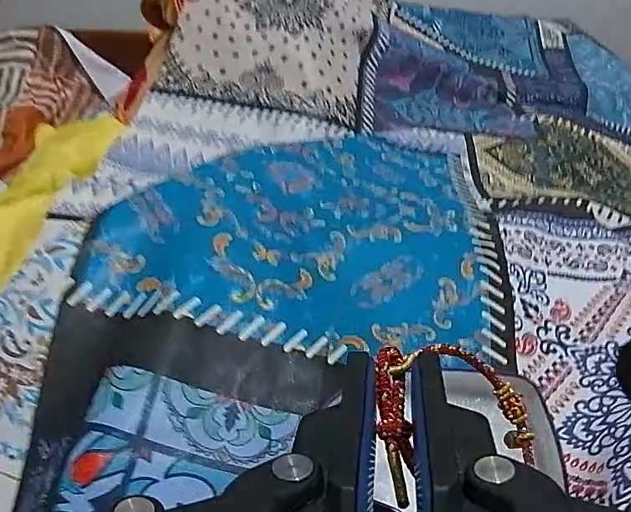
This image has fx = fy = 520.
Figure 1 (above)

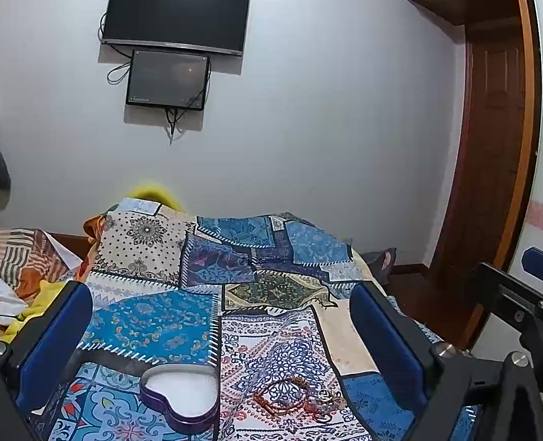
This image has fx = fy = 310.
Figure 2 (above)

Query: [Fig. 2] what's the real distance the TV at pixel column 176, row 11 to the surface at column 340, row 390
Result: 1.622 m
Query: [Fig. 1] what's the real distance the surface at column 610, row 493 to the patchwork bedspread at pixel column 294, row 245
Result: 0.195 m
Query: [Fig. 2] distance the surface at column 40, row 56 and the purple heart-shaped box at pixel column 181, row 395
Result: 1.741 m
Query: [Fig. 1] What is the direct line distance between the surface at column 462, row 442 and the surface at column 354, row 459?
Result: 0.020 m
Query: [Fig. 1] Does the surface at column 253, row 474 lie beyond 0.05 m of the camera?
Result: yep
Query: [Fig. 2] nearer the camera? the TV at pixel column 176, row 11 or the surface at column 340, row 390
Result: the surface at column 340, row 390
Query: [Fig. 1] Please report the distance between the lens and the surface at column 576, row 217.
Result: 0.329 m
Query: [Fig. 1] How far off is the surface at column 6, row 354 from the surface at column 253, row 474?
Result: 0.191 m
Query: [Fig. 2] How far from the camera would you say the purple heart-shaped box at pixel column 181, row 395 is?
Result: 0.311 m
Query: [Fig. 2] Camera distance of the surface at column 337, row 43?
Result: 1.589 m
